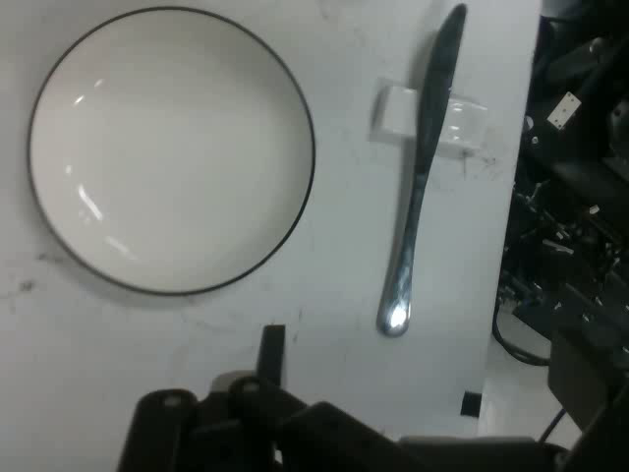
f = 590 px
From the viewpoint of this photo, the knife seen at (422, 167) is 16.2 inches away.
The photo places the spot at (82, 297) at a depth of 15.8 inches.
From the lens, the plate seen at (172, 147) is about 15.7 inches away.
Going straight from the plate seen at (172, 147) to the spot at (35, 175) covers 3.4 inches.
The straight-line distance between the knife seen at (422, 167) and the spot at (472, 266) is 3.2 inches.
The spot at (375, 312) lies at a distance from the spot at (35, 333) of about 9.1 inches.
